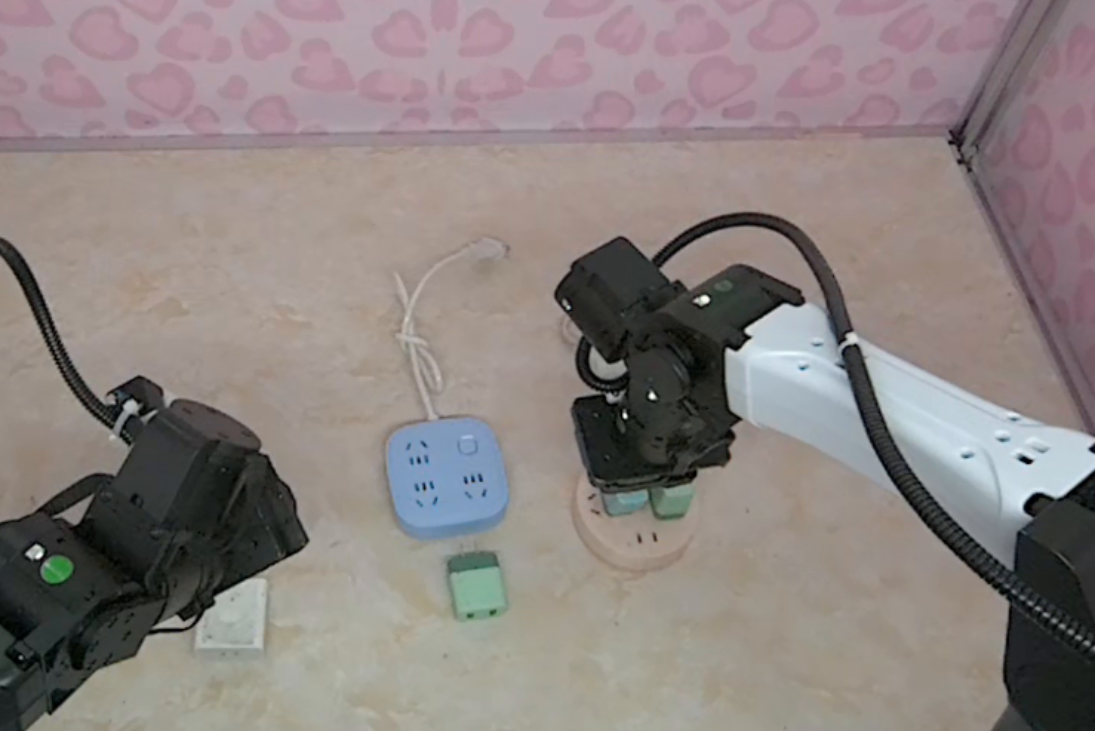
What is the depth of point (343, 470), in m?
0.976
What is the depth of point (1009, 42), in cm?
115.6
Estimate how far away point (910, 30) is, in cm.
116.2
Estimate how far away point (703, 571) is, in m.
0.920
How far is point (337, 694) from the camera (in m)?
0.858
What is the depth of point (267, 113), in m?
1.237
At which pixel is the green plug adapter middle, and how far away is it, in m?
(477, 592), 0.889 m
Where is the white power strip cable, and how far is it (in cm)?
(491, 249), 111.3 cm
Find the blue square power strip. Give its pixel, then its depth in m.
(446, 475), 0.940 m
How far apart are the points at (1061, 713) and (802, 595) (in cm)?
42.9
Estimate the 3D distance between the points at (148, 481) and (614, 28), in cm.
75.9
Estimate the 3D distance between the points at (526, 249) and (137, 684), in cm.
54.8
